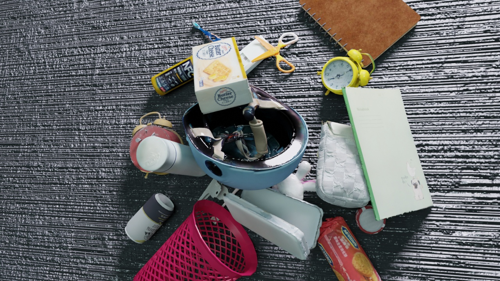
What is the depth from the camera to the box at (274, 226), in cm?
75.7
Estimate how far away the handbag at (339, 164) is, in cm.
71.7
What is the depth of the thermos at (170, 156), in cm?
76.3
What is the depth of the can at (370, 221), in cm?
70.8
